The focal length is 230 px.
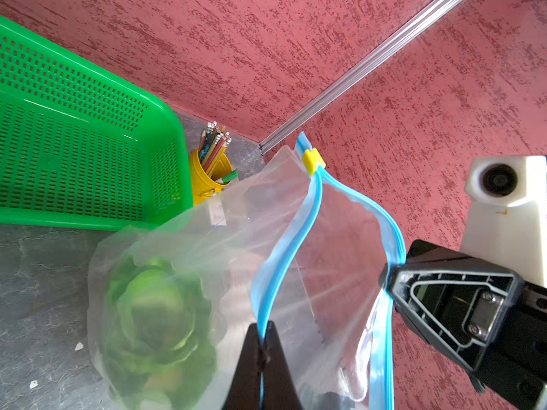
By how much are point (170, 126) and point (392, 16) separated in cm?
65.4

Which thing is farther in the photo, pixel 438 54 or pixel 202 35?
pixel 438 54

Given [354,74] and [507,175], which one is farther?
[354,74]

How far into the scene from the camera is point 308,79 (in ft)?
2.413

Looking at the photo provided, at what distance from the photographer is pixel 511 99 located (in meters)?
0.576

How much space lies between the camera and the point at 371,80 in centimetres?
76.0

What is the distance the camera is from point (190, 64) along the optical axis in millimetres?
545

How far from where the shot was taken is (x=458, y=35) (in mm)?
639

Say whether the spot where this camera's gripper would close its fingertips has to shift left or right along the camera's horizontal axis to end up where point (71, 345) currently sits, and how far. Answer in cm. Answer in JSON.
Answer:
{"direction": "left", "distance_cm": 25.9}

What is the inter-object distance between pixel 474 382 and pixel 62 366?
0.417 m

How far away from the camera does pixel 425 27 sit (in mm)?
678

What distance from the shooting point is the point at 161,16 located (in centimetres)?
43.5

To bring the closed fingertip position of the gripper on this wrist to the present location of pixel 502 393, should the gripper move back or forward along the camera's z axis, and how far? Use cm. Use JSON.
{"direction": "forward", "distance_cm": 4.7}

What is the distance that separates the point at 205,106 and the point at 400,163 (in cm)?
59.9

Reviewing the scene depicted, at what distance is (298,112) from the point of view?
871 millimetres

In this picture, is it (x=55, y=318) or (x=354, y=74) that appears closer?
(x=55, y=318)

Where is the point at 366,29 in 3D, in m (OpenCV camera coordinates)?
(0.254, -0.453, 0.645)

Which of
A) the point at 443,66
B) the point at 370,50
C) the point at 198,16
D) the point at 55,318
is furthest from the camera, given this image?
the point at 370,50

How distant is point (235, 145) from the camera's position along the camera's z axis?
77.6 centimetres

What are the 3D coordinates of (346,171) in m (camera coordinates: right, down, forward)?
(0.243, -0.105, 0.789)

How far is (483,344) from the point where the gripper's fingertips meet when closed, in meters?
0.147

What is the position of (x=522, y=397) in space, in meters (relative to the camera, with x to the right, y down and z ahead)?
(0.138, 0.100, 0.136)

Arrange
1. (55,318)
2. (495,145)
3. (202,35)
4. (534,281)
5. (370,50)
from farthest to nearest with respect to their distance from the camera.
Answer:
(370,50) > (495,145) > (202,35) > (55,318) > (534,281)

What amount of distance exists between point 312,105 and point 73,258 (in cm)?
79.3

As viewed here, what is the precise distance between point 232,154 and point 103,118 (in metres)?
0.376

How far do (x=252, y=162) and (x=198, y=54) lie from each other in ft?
1.185

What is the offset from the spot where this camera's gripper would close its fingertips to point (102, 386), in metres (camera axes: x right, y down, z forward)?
(-0.224, 0.178, 0.201)
